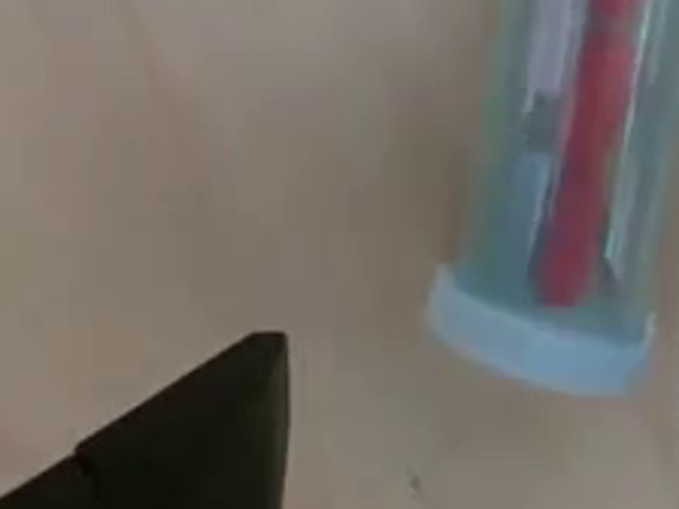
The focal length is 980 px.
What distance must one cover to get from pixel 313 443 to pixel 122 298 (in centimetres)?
3.5

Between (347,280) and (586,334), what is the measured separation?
3.6 centimetres

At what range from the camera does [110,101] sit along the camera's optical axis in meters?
0.139

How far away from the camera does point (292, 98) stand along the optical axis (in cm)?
13.3

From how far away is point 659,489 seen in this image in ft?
0.450

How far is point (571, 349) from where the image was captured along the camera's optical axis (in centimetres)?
11.8

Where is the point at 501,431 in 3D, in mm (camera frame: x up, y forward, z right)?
(-25, 139, 23)

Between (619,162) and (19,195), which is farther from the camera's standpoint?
(19,195)

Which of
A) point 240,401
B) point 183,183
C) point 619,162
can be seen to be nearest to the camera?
point 240,401

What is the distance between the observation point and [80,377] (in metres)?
0.151

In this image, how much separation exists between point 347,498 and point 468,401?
0.079 feet

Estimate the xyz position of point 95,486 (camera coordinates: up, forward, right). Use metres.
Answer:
(-0.016, 0.071, -0.017)

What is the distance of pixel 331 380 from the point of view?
0.469 feet

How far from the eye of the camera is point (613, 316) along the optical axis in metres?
0.122

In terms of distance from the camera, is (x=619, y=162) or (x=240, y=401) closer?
(x=240, y=401)

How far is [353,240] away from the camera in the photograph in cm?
13.7

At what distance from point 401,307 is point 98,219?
4.6 cm

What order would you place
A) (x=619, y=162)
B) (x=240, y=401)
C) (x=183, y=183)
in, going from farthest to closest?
(x=183, y=183), (x=619, y=162), (x=240, y=401)

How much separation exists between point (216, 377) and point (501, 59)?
0.058 m

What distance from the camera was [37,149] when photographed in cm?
14.3

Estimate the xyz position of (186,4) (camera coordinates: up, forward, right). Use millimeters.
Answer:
(34, 133, -21)

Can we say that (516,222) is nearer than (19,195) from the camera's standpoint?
Yes

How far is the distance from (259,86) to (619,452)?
0.071 m
